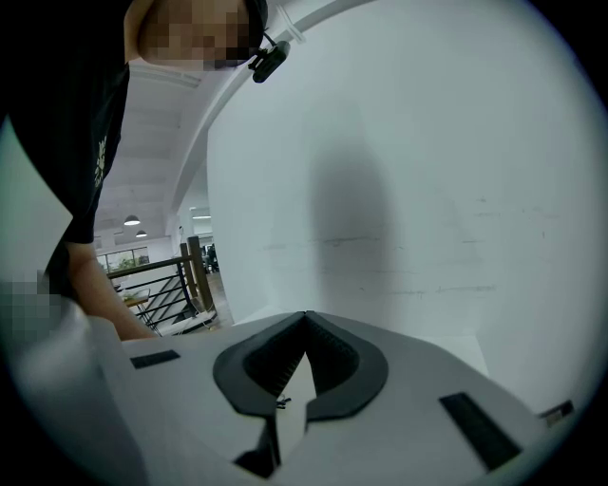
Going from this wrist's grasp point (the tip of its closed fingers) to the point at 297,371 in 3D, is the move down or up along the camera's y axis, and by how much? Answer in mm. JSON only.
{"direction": "down", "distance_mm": 268}

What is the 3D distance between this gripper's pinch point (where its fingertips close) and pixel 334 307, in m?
0.398

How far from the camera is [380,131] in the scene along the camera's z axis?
0.295m

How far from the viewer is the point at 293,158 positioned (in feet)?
1.534

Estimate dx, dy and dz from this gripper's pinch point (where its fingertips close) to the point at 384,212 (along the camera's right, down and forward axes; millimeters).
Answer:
(201, -126, 224)

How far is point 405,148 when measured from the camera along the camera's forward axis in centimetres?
27.2

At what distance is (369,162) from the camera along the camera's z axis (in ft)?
1.086

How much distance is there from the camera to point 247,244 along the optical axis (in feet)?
2.320

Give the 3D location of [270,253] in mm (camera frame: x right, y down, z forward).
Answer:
(-156, 54, 609)

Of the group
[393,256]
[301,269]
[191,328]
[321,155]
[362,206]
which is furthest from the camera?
[191,328]

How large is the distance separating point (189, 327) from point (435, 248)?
2.512 meters

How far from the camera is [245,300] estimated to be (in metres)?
0.827

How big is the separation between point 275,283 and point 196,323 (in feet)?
6.381

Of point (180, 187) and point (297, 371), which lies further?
point (180, 187)

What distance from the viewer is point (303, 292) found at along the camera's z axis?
20.75 inches

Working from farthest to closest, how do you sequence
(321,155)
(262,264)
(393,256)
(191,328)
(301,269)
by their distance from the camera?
(191,328) → (262,264) → (301,269) → (321,155) → (393,256)

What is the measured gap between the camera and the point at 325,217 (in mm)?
432

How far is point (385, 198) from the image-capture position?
0.324 metres

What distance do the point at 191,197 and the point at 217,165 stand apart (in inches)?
153.17

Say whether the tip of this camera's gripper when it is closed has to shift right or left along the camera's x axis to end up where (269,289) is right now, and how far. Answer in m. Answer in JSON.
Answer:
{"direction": "left", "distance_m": 0.169}

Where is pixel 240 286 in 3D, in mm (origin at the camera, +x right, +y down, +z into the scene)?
(-409, 279, 830)

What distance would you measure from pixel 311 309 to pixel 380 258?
324mm

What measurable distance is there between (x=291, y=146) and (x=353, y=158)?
24.5cm

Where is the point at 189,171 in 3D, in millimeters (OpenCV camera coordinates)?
(-1579, -950, 1512)

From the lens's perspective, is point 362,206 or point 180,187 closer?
point 362,206

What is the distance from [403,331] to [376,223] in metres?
0.318

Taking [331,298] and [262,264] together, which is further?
[262,264]
